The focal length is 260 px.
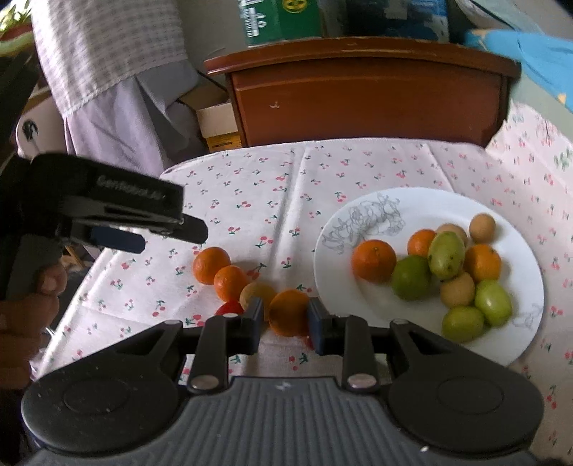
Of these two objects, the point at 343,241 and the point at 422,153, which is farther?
the point at 422,153

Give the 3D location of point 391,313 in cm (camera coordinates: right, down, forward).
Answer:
(7.4, 4.9, 16.6)

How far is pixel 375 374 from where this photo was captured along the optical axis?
0.193 ft

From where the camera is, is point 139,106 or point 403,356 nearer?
point 403,356

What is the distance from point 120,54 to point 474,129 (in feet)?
2.23

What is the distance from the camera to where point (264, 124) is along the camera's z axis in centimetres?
39.4

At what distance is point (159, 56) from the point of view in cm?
44.2

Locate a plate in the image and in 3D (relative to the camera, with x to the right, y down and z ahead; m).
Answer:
(362, 298), at (0.055, 0.040, 0.177)

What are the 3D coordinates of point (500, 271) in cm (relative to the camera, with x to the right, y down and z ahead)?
(16.1, 2.2, 14.8)

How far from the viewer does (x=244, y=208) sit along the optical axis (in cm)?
29.9

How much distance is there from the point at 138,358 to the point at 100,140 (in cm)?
60.9

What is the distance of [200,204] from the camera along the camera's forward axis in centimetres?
32.4

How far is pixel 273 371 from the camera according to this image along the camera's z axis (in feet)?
0.51

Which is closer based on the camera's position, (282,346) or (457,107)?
(282,346)

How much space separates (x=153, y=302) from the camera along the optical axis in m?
0.21

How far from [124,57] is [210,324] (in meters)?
0.59

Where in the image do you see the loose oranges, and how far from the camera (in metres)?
(220, 272), 0.196 metres

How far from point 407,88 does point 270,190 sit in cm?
24.8

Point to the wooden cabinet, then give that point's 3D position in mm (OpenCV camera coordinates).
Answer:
[369, 104], at (126, -199, 338)

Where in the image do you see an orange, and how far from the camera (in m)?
(288,311), 0.135 m

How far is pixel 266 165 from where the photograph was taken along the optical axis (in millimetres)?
366
